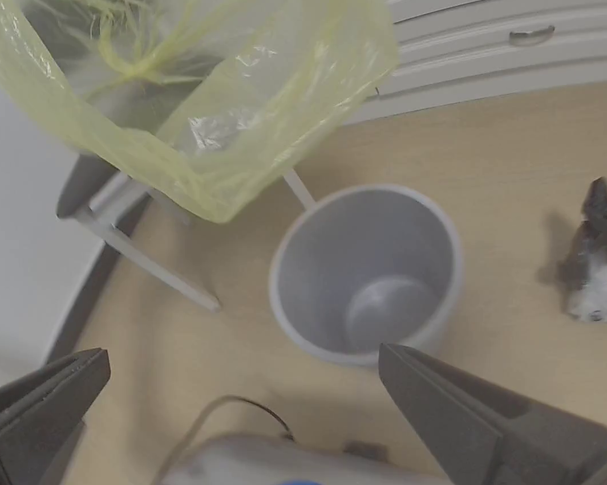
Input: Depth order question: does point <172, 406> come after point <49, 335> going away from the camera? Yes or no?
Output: no
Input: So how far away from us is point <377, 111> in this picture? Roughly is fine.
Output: 79 cm
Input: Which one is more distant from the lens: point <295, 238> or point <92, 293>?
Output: point <92, 293>
